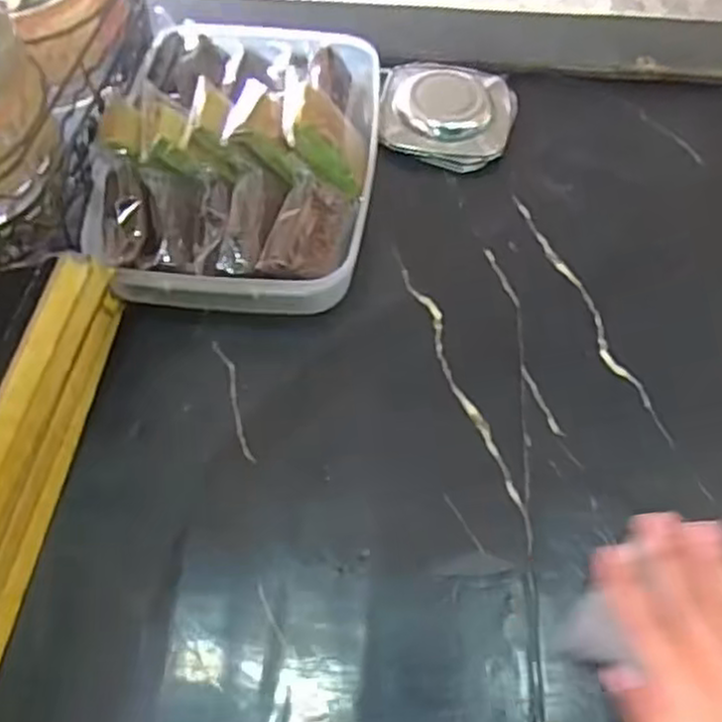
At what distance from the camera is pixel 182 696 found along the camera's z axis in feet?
1.333

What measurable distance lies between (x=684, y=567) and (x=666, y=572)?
1.1 cm

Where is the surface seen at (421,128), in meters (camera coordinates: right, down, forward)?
(0.051, -0.196, 0.631)

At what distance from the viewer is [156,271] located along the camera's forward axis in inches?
19.70

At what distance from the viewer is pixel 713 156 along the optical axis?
0.626 meters

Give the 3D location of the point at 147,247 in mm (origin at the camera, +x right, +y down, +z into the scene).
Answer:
(-147, -78, 515)

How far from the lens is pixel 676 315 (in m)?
0.533

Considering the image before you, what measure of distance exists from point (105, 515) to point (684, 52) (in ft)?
2.048

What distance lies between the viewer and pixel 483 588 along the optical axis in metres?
0.441

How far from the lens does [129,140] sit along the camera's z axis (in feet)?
1.753

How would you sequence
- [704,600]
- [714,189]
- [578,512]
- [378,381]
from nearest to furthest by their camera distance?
[704,600]
[578,512]
[378,381]
[714,189]

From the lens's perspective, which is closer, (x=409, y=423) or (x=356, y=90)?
(x=409, y=423)

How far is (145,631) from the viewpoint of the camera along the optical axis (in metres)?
0.425

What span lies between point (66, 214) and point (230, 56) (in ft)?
0.673

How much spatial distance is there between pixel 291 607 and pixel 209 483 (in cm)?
9.4

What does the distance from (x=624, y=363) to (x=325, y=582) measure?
251 millimetres

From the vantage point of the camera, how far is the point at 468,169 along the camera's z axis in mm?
615

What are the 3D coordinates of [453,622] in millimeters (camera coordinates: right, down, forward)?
(54, 151, 433)

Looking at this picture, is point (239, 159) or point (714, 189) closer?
point (239, 159)

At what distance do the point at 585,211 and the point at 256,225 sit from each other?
26.2 centimetres

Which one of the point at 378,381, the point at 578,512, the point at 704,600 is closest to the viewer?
the point at 704,600

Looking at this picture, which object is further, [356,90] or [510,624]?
[356,90]

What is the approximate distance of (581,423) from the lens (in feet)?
1.617
